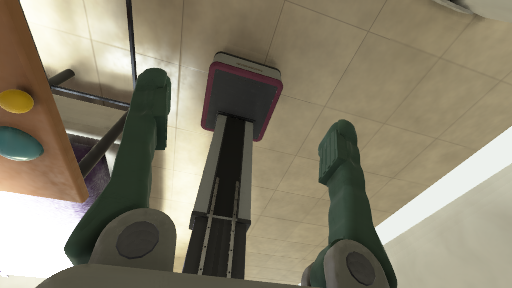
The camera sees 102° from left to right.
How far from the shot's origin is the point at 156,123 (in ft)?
0.302

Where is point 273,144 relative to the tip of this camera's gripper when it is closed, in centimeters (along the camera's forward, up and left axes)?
(149.6, -2.3, -14.0)

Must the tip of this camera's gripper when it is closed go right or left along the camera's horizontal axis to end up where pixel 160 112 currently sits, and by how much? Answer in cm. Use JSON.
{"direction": "left", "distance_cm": 4.1}

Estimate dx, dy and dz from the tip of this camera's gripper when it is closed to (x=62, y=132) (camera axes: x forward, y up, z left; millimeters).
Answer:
(479, 15, 572)

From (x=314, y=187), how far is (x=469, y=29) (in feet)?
4.810

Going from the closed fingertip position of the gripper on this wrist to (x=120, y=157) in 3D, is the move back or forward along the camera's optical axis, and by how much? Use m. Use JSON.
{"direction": "back", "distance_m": 0.064}

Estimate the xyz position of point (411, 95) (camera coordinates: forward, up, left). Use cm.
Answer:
(135.2, 31.7, -101.6)

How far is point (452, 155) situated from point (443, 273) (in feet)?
4.107

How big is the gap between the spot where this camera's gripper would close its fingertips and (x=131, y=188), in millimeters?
86

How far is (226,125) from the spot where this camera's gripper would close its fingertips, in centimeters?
97.5

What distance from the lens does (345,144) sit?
118mm

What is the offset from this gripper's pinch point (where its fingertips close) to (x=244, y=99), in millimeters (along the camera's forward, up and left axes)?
(975, 220, 60)

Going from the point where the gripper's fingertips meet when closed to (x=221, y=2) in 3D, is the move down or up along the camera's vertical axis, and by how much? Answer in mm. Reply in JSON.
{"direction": "up", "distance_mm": 687}

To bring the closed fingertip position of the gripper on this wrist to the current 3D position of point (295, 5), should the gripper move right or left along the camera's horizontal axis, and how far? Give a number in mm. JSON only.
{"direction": "right", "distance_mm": 200}

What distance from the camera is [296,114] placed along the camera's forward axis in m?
1.450

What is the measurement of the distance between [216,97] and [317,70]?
631mm

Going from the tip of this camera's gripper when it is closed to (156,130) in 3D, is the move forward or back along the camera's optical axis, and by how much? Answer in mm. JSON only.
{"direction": "back", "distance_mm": 40}

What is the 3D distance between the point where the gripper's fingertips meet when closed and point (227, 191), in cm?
69.1

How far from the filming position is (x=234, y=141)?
1.017m

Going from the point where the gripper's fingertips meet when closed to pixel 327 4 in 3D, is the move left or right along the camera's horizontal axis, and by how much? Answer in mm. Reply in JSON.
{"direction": "right", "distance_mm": 359}
